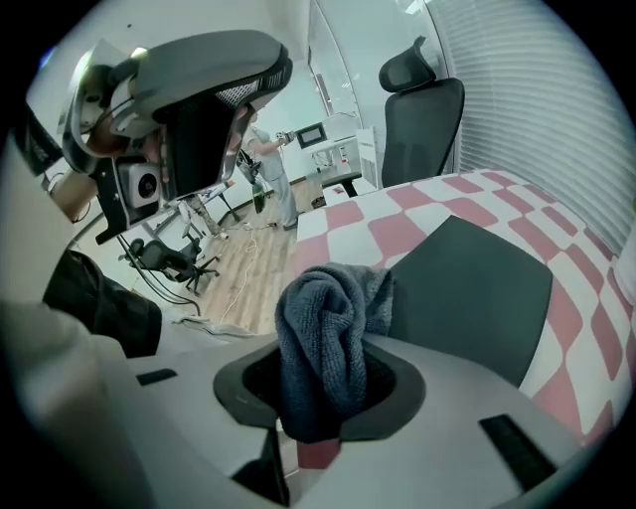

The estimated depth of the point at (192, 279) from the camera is 173.5 cm.
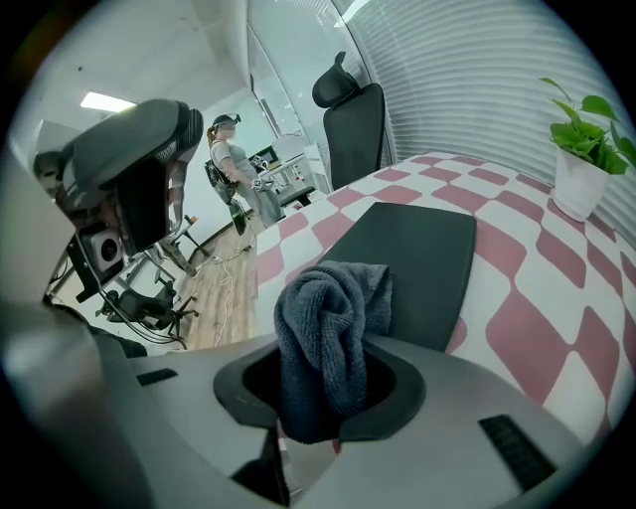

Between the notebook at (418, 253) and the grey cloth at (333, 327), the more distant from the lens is the notebook.
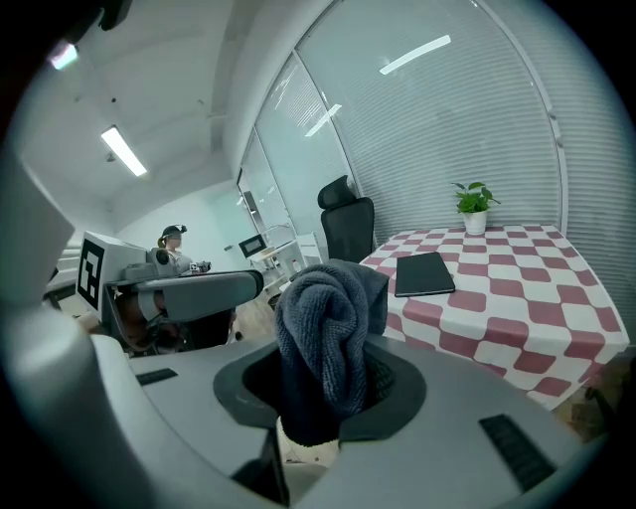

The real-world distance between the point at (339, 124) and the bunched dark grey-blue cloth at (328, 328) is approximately 119.5 cm.
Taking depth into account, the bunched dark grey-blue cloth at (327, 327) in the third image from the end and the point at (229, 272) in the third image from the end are 203.3 cm apart.
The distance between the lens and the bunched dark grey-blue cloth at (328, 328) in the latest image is 7.5 cm.
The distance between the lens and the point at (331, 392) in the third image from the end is 6.3 cm.
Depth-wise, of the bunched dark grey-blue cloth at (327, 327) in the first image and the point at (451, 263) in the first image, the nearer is the bunched dark grey-blue cloth at (327, 327) in the first image.
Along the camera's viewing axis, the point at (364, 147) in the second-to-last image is 49.4 cm out.
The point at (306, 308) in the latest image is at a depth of 7.6 cm.
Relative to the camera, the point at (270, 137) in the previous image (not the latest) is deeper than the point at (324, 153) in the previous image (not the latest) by 173.8 cm.
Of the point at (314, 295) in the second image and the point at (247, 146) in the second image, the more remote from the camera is the point at (247, 146) in the second image.
